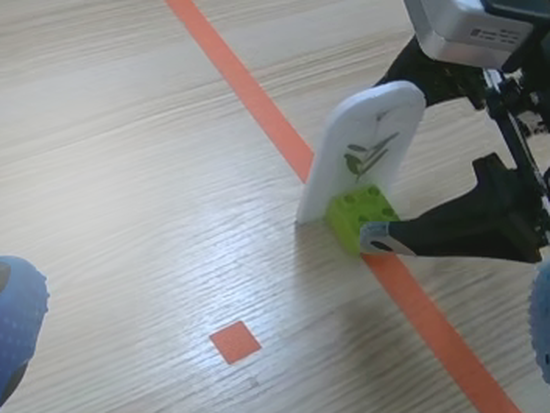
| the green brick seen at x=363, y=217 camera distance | 13.9 inches |
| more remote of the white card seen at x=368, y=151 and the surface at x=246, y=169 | the surface at x=246, y=169 |
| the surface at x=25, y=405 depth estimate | 11.0 inches |
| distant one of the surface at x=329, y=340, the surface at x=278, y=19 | the surface at x=278, y=19 |
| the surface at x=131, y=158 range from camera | 15.1 inches |
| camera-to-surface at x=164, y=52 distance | 17.6 inches |
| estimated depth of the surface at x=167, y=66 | 17.3 inches |
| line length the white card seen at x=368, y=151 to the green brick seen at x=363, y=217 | 1.5 inches |
